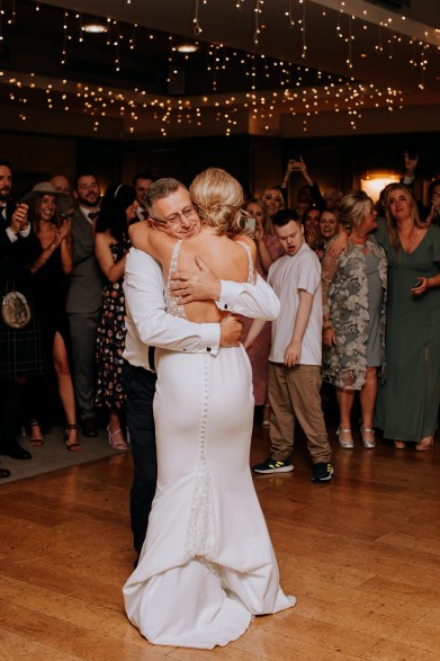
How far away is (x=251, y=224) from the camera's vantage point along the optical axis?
4733 millimetres

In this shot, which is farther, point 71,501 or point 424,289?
point 424,289

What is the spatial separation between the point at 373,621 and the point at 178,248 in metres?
1.38

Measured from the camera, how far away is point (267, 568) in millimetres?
3075

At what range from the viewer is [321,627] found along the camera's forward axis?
3.00 meters

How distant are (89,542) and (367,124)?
26.5ft

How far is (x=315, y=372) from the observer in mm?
4871

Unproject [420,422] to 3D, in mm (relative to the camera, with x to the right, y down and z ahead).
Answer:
(1205, 555, 5573)

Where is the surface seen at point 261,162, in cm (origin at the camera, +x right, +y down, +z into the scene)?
(51, -206, 1140)

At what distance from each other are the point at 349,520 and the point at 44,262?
96.4 inches

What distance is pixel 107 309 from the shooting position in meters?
5.53

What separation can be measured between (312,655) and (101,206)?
3.25 metres

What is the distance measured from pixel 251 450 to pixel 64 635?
2568mm

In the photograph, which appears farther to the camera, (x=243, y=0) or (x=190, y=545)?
(x=243, y=0)

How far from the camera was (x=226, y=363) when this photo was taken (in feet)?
9.76

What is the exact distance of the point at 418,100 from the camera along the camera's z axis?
389 inches

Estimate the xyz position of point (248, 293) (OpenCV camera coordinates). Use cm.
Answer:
(9, -12, 295)

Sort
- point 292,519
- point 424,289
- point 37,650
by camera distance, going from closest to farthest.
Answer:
point 37,650 < point 292,519 < point 424,289

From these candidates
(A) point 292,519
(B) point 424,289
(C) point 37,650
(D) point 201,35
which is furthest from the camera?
(D) point 201,35

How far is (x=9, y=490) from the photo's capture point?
4.66m

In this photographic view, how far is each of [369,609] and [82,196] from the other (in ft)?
11.7

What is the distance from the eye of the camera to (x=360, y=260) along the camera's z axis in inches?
214

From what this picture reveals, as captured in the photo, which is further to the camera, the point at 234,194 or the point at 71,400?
the point at 71,400
